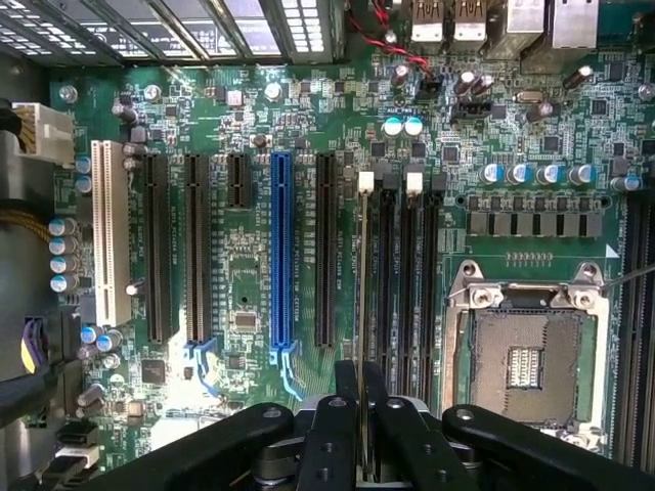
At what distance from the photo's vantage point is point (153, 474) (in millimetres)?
75

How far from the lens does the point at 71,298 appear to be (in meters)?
0.20

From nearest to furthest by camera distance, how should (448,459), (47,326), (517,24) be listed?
(448,459) < (517,24) < (47,326)

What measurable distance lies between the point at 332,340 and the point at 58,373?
0.416 feet

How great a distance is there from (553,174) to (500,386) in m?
0.10

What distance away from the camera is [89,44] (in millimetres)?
170

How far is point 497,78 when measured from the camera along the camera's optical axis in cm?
18.4

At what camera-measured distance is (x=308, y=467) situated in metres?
0.08

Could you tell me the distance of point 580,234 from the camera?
18.1cm

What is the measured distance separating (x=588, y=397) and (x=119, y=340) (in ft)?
0.76

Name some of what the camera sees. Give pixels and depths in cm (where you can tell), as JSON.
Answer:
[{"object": "square chip seat", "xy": [524, 358], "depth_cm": 19.1}, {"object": "green main board", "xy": [245, 240], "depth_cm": 19.6}, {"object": "thin ram", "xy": [362, 276]}]

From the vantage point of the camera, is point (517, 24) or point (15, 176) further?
point (15, 176)

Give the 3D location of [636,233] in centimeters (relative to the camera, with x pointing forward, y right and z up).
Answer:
(18.0, 14.0, 0.7)

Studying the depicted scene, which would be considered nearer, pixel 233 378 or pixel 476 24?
pixel 476 24

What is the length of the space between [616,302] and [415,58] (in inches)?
5.76

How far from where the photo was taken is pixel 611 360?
19.0 cm

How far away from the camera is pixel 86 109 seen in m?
0.19

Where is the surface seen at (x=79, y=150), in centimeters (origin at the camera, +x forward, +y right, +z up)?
(19.6, -12.1, 4.9)
